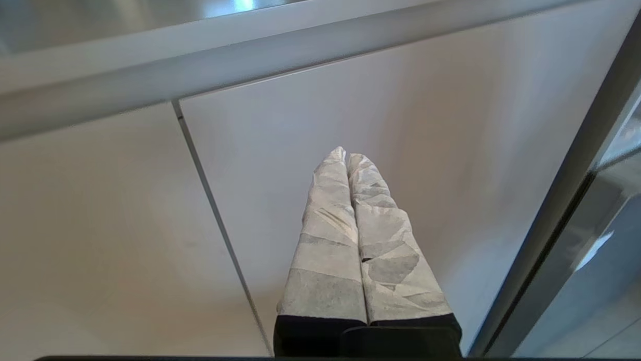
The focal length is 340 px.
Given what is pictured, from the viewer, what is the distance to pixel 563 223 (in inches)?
25.01

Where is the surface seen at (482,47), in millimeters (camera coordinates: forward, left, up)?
(322, -153, 126)

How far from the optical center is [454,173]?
0.420 metres

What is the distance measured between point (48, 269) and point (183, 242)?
0.095m

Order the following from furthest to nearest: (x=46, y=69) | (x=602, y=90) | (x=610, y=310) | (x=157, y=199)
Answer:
(x=610, y=310)
(x=602, y=90)
(x=157, y=199)
(x=46, y=69)

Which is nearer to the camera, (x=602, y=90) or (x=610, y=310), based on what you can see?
(x=602, y=90)

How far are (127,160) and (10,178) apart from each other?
64 mm

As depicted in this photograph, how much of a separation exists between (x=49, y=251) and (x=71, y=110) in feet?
0.349

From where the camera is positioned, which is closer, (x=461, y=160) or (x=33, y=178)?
(x=33, y=178)

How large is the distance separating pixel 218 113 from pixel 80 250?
14.6 cm

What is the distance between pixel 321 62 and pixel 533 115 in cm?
31.4

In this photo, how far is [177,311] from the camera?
32.8cm

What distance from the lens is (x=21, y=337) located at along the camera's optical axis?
0.268m

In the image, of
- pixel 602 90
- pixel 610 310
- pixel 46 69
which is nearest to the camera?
pixel 46 69

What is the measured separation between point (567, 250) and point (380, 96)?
0.573 metres

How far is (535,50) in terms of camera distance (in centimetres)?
35.8

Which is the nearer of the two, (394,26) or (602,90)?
(394,26)

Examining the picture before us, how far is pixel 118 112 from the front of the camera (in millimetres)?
215

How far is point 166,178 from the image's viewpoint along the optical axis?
9.80 inches

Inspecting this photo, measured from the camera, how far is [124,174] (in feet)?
0.767

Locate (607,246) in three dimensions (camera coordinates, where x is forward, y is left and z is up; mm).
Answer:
(638, -536, -125)

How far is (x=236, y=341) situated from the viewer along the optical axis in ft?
1.334

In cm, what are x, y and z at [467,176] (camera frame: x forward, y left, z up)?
(43.7, -18.7, 0.5)
